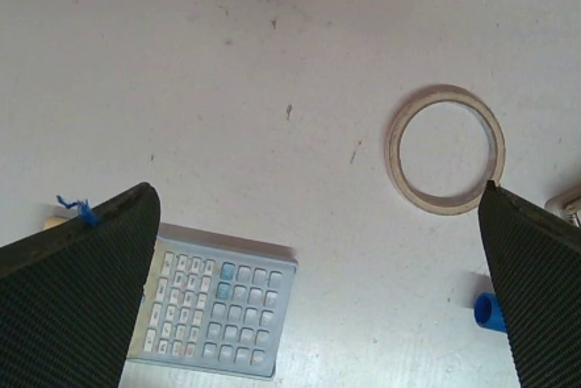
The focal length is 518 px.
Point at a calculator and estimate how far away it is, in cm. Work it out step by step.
Position in the image: (213, 299)
Opposite edges: (200, 368), (227, 236)
Size in the image = sqrt((227 - 200)**2 + (368 - 236)**2) = 135 px
Physical size ~ 8.6 cm
Distance from the camera = focal length * physical size / size in the image = 518 * 8.6 / 135 = 33.0 cm
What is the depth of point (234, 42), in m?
0.357
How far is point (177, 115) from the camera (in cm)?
34.7
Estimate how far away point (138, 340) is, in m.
0.326
